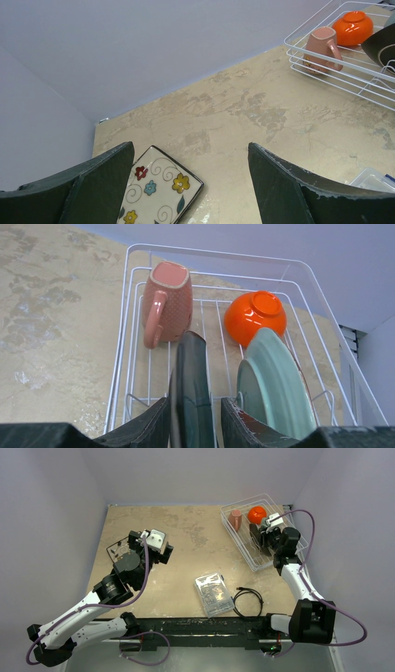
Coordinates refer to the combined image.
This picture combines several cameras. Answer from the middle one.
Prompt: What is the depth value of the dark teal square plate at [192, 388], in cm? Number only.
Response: 14.9

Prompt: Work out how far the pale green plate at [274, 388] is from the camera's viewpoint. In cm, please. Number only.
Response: 17.4

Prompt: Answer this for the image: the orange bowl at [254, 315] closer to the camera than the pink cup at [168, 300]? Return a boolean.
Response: false

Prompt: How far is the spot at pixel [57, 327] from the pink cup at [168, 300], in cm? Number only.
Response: 21.0

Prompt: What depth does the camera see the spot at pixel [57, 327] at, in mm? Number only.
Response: 379

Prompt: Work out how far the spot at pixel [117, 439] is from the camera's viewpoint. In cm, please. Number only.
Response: 7.2

